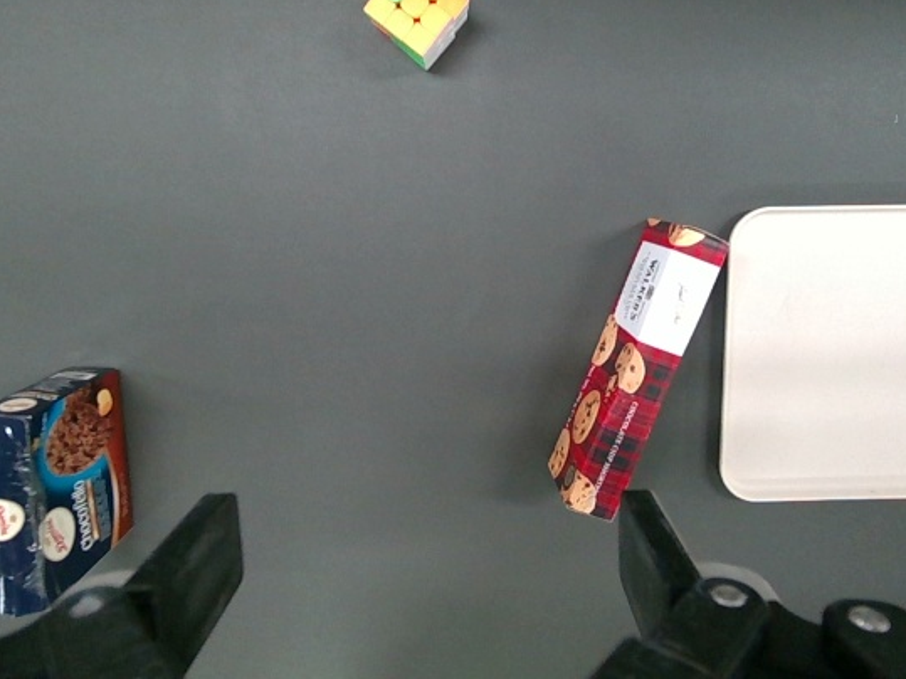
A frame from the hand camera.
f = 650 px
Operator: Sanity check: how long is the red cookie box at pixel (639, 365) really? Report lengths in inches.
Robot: 9.1
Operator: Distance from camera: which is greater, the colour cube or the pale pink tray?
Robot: pale pink tray
